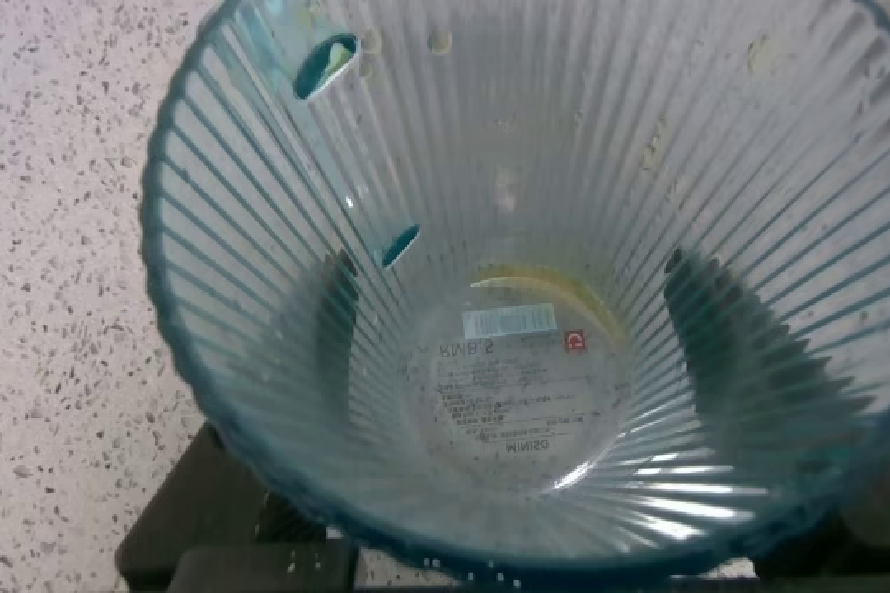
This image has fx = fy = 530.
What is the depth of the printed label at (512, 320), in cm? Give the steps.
Physical size ≈ 2.7 cm
Edge pixels: (463, 325), (555, 317)
Size in pixels = sqrt((555 - 463)^2 + (325 - 317)^2) = 92 px
Distance = focal length * physical size / size in pixels = 530 * 2.7 / 92 = 15.6 cm
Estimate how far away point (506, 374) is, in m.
0.151
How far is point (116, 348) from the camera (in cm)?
18.9
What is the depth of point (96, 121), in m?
0.202
